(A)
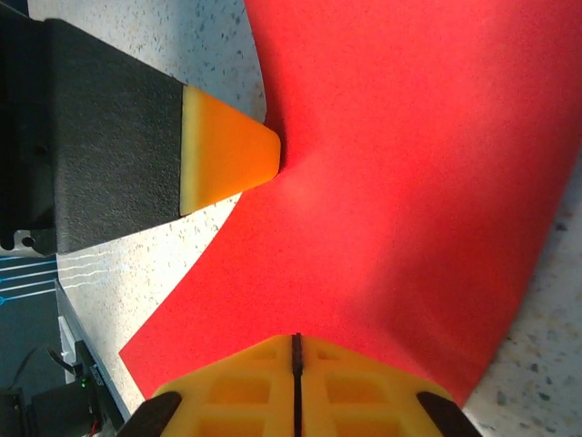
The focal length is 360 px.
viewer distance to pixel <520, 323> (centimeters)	7.4
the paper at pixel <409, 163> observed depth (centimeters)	8.9
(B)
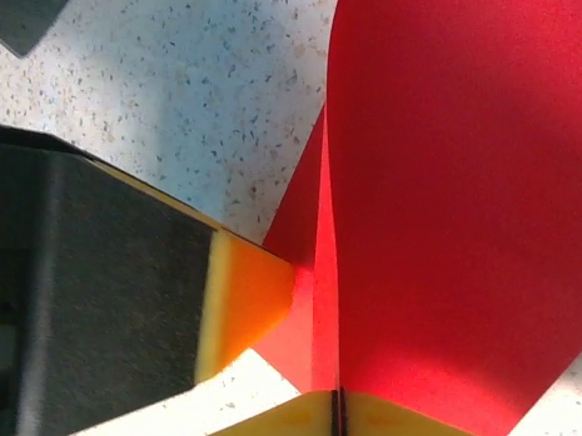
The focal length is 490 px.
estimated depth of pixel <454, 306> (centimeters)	12.2
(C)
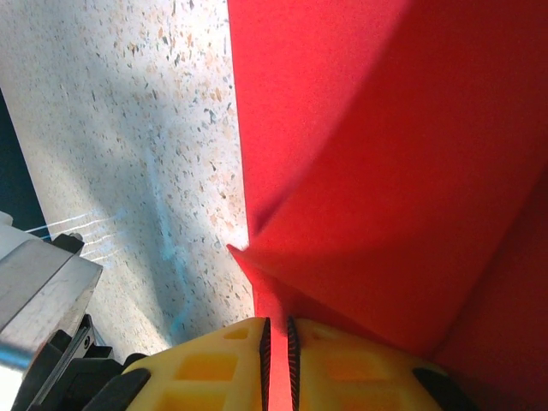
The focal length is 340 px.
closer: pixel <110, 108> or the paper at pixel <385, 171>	paper at pixel <385, 171>
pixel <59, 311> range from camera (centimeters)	8.5
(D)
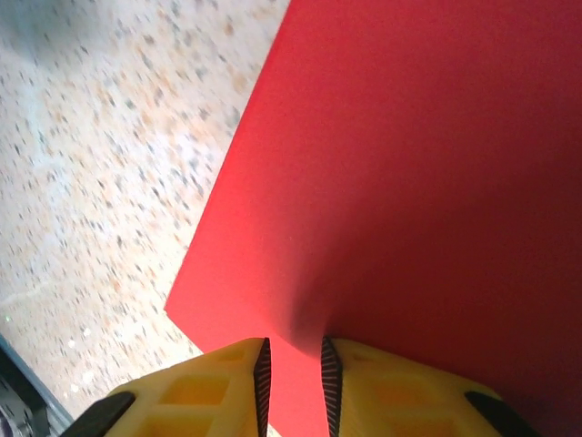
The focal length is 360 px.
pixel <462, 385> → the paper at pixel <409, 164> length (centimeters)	4.1
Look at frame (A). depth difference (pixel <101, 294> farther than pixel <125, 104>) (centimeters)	28.6
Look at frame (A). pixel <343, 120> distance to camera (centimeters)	10.3
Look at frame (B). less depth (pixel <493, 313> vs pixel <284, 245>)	pixel <493, 313>
